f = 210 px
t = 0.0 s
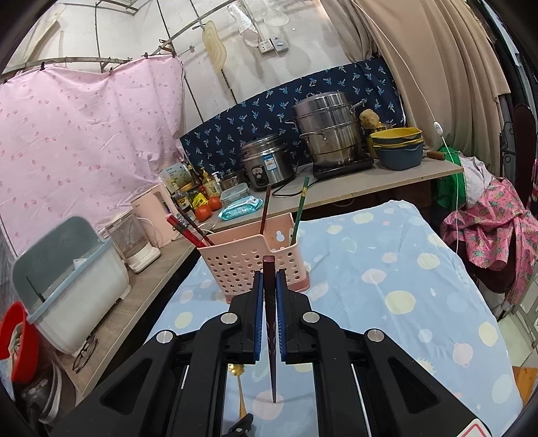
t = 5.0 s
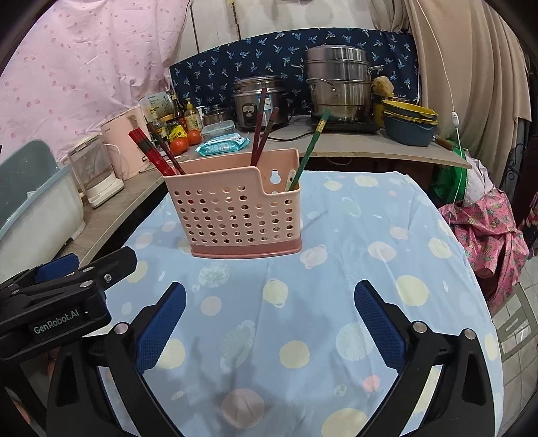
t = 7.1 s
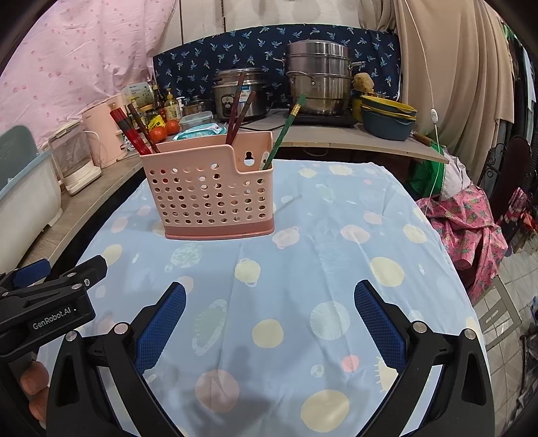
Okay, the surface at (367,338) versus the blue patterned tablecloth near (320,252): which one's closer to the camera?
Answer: the surface at (367,338)
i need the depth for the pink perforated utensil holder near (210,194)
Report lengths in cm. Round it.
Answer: 27 centimeters
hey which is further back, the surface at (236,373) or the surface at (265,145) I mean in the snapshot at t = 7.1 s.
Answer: the surface at (265,145)
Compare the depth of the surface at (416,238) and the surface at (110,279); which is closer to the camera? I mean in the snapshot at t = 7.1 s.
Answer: the surface at (110,279)
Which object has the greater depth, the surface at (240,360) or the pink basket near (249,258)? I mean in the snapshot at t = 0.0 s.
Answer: the pink basket near (249,258)
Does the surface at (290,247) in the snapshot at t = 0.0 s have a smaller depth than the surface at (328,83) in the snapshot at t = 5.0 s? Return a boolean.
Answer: true
